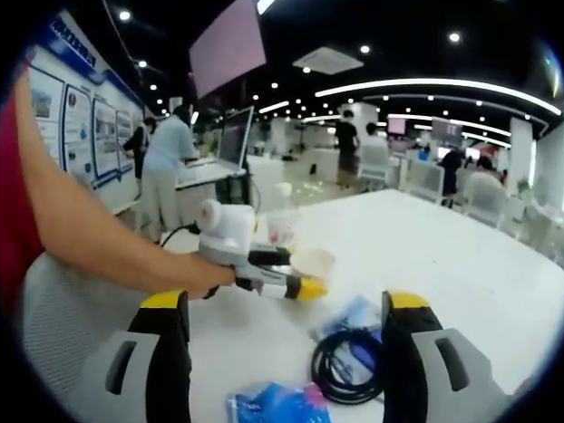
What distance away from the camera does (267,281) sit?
0.23m

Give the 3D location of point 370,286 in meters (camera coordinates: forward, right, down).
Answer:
(0.331, 0.174, 0.149)

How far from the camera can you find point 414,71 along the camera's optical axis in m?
2.30

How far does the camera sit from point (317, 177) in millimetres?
4443

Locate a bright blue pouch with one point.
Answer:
[279,408]

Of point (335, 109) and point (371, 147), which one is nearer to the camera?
point (371, 147)

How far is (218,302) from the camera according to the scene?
0.30m

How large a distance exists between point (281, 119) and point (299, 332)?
5214mm

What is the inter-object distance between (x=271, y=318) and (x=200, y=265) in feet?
0.48

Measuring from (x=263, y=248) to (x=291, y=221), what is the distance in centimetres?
8.4

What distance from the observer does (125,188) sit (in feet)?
8.46

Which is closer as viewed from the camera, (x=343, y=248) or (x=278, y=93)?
(x=343, y=248)

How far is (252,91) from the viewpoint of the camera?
4.49m

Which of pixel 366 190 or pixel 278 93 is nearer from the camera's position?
pixel 366 190

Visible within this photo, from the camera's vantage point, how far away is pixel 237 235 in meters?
0.22

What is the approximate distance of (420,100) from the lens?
3.53 m

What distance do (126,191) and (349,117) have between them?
4.34 m

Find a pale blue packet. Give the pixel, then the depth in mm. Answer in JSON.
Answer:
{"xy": [356, 318], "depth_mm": 247}

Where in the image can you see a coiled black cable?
(344, 369)

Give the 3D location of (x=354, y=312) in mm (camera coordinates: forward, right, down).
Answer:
(254, 112, 158)
